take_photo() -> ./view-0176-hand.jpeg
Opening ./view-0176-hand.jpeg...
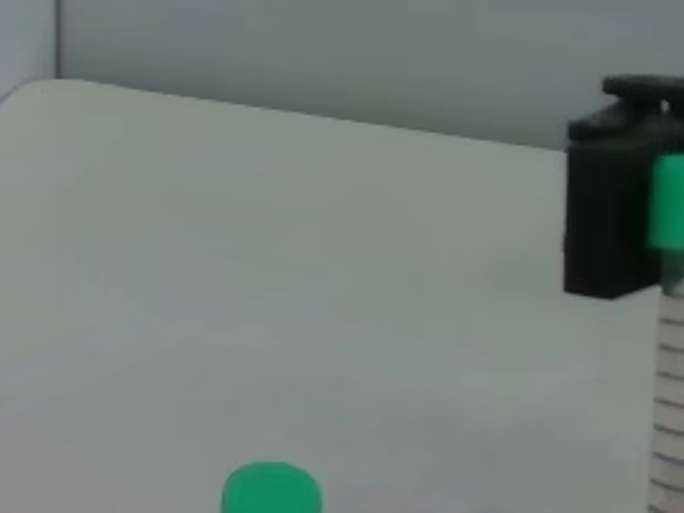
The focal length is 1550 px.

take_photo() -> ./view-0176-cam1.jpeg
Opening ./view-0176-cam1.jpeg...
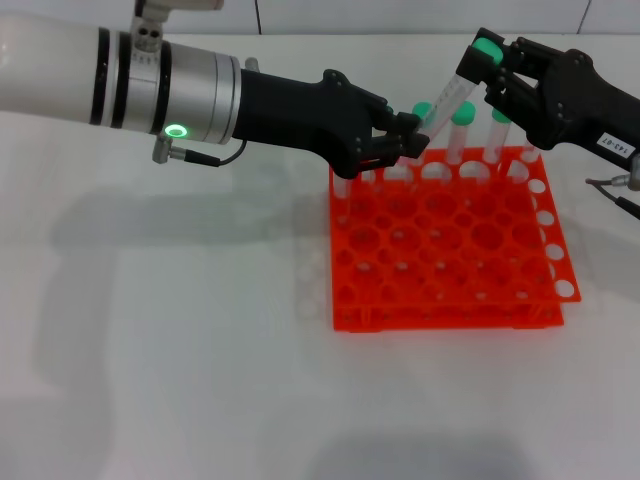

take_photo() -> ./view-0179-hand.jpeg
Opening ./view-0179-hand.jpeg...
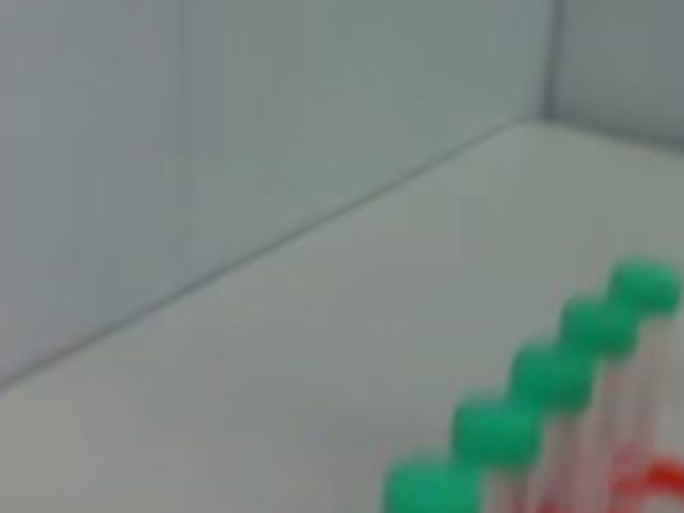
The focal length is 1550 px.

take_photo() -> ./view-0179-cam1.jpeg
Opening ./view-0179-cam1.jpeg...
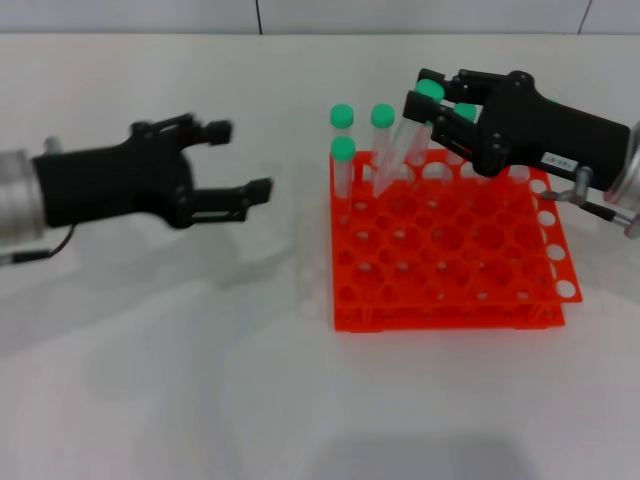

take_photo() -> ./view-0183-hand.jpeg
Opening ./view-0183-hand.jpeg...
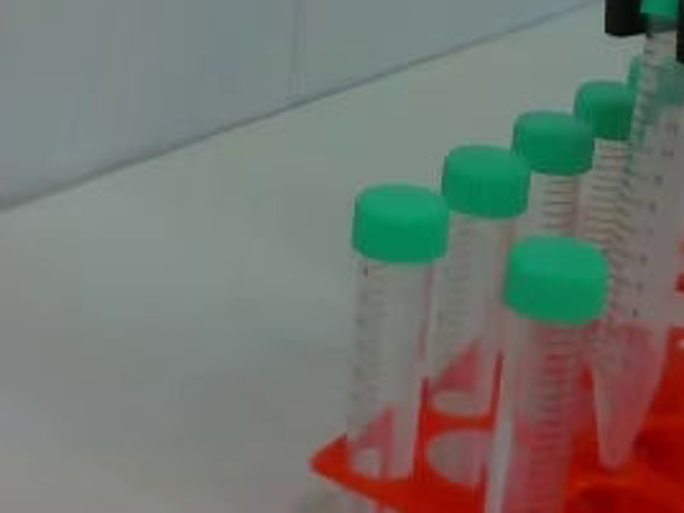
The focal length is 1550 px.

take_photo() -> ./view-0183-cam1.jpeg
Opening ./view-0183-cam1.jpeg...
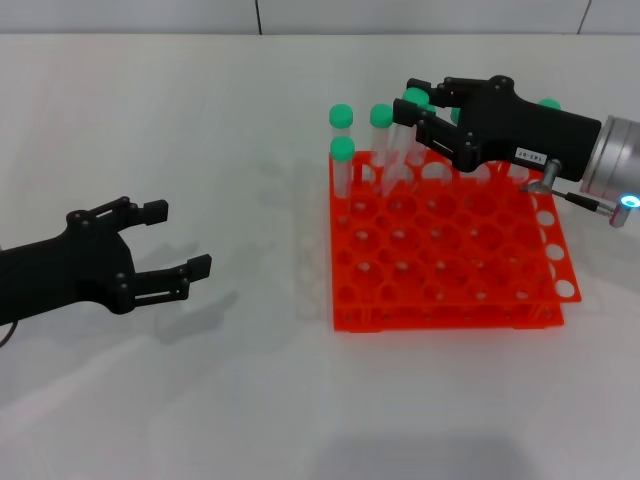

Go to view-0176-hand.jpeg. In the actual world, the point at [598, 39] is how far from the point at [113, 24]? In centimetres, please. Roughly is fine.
Estimated: 25 cm.

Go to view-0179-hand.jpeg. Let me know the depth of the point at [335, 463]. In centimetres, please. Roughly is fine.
Maybe 57 cm.

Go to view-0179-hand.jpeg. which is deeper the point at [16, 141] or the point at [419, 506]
The point at [16, 141] is more distant.

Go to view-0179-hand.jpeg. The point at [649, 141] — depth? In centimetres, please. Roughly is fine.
About 95 cm from the camera.

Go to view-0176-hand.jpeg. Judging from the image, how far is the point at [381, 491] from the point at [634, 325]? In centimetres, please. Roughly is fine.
Roughly 17 cm in a straight line.

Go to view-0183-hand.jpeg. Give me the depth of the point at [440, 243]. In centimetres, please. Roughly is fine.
Roughly 33 cm from the viewpoint.

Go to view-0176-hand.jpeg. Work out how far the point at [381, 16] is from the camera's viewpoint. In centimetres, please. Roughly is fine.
That's 78 cm.

